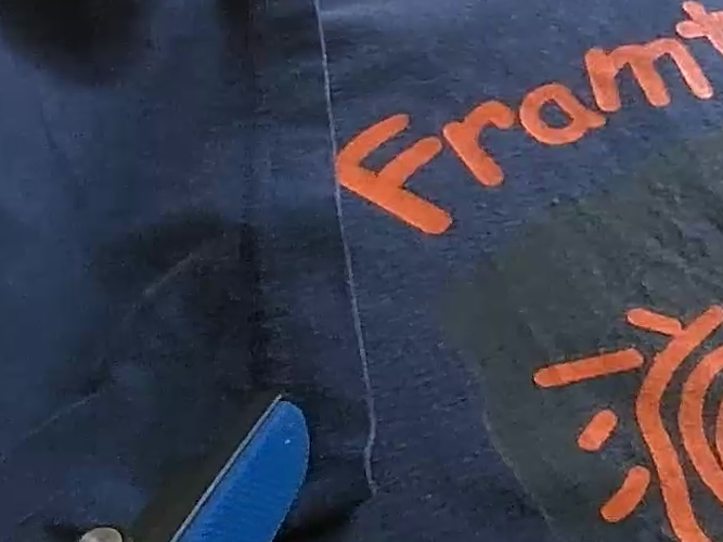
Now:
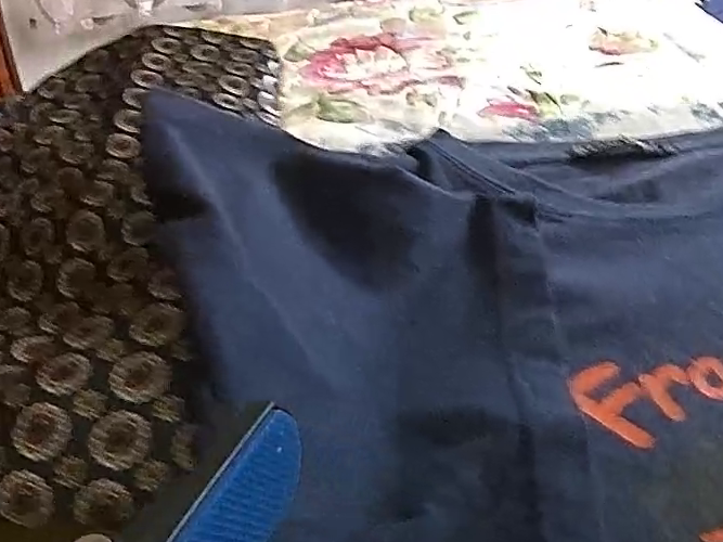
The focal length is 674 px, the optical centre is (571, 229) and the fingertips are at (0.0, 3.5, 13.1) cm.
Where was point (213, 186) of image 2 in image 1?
out of view
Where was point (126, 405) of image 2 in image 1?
out of view
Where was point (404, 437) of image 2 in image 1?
[116, 271]
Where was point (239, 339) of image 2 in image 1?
out of view
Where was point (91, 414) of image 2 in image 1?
out of view
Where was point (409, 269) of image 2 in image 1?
[142, 48]
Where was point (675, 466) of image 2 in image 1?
[489, 257]
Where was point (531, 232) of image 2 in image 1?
out of view
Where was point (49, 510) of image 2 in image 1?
out of view
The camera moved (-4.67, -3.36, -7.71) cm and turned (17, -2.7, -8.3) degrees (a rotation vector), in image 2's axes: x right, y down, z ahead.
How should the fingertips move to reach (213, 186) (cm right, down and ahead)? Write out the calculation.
Match in image 1: out of view, so can't triangulate
Estimated depth ≈ 19.6 cm
Right of the camera ≈ -11.6 cm
Down from the camera ≈ -1.4 cm
Offset = (right, down, depth) - fingertips = (-11.6, -1.4, 19.6) - (0.0, 3.5, 13.1) = (-11.6, -4.9, 6.5) cm
Between the fingers? no
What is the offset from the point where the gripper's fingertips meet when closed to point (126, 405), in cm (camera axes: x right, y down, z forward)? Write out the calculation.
Match in image 1: out of view, so can't triangulate
Estimated depth ≈ 13.6 cm
Right of the camera ≈ -11.0 cm
Down from the camera ≈ 4.4 cm
Offset = (right, down, depth) - fingertips = (-11.0, 4.4, 13.6) - (0.0, 3.5, 13.1) = (-11.0, 0.9, 0.5) cm
Between the fingers? no
